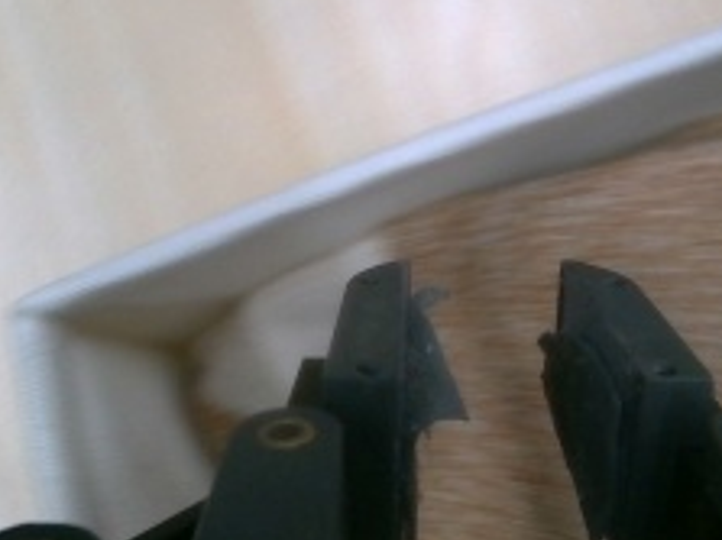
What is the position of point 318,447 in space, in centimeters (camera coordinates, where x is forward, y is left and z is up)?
(6.6, 0.4, -1.7)

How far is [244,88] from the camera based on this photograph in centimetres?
22.7

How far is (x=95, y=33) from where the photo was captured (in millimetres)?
237

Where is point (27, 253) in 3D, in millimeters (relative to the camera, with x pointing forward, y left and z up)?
(225, 102, 5)

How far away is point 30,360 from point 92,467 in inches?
0.77

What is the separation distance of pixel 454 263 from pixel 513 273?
1.1cm

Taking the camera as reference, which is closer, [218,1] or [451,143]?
[451,143]

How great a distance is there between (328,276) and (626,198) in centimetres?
6.1

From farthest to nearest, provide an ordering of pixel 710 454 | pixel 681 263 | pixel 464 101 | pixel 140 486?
1. pixel 464 101
2. pixel 681 263
3. pixel 140 486
4. pixel 710 454

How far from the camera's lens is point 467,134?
111 millimetres

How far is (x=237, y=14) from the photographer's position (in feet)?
0.76

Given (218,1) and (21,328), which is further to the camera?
(218,1)

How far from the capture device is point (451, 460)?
122 millimetres

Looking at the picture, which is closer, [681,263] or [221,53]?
[681,263]

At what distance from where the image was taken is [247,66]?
22.9 cm

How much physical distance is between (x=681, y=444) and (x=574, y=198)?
0.07 metres

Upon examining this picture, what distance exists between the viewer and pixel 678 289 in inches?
5.13

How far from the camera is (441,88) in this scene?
22.0 centimetres

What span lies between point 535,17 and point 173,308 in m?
0.15

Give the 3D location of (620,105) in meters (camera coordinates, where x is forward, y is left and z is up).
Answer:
(0.117, -0.044, 0.028)

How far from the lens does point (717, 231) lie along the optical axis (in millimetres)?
131

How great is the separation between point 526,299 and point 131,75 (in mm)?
164

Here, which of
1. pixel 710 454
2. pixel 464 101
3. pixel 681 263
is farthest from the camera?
pixel 464 101
